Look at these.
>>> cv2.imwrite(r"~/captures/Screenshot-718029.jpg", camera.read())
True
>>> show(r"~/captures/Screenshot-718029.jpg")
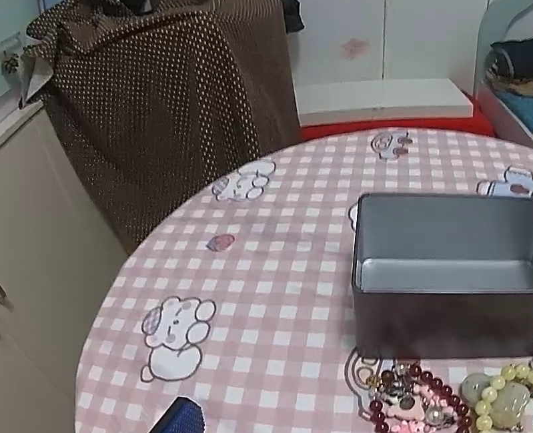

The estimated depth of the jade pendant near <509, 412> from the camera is 0.19 metres.
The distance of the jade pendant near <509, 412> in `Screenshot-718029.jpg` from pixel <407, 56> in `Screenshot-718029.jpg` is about 1.55 metres.
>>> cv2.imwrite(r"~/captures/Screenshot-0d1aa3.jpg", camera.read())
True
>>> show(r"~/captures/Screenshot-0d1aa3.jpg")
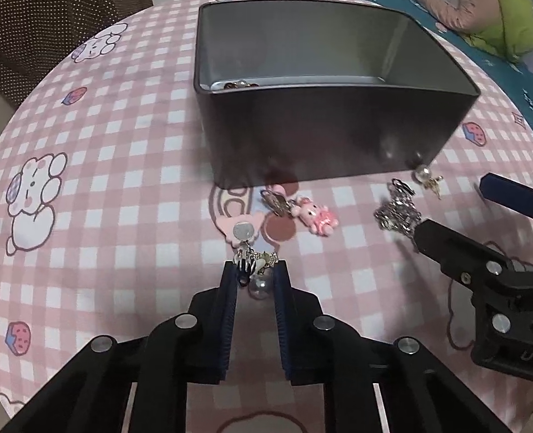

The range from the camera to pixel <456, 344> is 0.12 metres.
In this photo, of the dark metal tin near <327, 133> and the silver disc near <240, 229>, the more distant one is the silver disc.
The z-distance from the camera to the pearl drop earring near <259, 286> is 0.13 metres.
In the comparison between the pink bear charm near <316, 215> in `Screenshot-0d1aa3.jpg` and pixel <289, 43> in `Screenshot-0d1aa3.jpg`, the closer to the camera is the pink bear charm near <316, 215> in `Screenshot-0d1aa3.jpg`.
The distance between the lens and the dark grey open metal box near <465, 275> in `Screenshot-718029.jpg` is 0.29 metres.
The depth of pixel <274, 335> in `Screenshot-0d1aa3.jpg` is 0.12 metres.
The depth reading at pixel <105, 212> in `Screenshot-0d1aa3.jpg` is 0.14 metres.
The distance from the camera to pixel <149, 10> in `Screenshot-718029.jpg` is 1.32 metres.
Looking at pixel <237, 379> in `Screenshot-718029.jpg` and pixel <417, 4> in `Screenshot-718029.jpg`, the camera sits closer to pixel <237, 379> in `Screenshot-718029.jpg`.
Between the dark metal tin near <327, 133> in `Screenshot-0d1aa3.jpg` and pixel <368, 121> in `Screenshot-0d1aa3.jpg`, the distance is 0.02 metres.
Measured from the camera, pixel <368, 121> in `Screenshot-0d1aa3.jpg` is 0.12 metres away.
